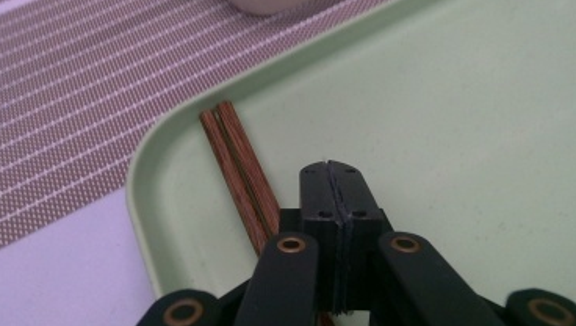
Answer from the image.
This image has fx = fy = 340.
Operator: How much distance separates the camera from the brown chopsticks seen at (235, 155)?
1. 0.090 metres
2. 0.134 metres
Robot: 2
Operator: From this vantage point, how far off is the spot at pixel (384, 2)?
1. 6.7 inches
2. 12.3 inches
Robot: 1
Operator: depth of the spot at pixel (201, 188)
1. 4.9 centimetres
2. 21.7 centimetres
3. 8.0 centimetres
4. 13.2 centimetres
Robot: 4
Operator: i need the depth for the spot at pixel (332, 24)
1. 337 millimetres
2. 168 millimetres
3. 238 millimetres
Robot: 2
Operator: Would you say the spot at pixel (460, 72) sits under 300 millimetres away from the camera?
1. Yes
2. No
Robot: 1
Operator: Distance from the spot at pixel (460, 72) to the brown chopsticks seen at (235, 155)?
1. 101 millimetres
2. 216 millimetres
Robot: 1
